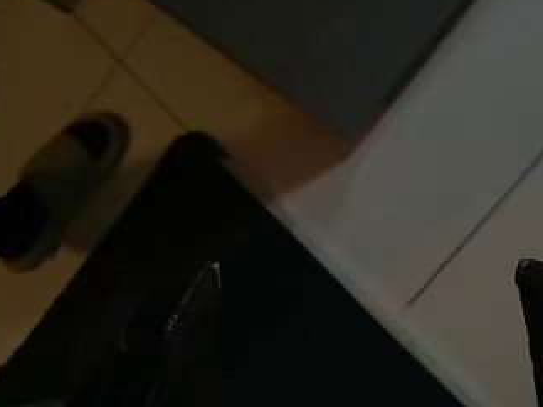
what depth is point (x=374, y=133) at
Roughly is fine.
29 inches
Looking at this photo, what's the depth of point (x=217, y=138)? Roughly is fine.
34 inches
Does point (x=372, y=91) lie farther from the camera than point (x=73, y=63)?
no
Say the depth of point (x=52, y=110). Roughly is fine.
42 inches
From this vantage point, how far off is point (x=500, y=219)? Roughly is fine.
26 inches
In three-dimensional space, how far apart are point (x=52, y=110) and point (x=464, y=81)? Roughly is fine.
25 inches
